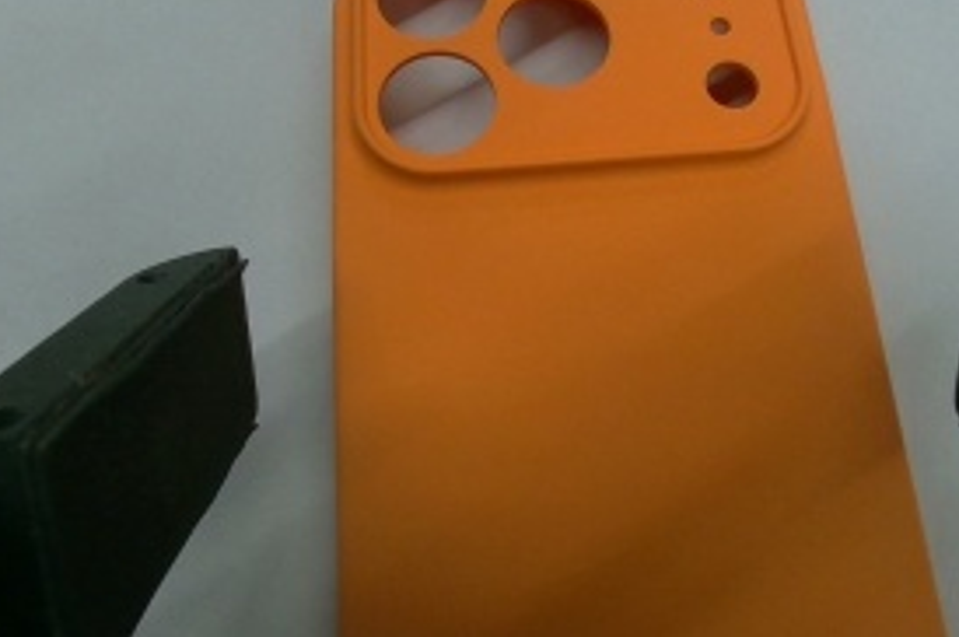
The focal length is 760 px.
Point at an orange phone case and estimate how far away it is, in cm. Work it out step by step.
Location: (624, 481)
Edge pixels: (337, 280), (866, 280)
Size in pixels = 866 - 337 = 529 px
Actual size ≈ 7.2 cm
Depth = focal length · actual size / size in pixels = 760 · 7.2 / 529 = 10.3 cm
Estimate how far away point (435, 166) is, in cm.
10.6
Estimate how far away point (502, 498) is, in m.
0.095
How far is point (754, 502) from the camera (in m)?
0.095
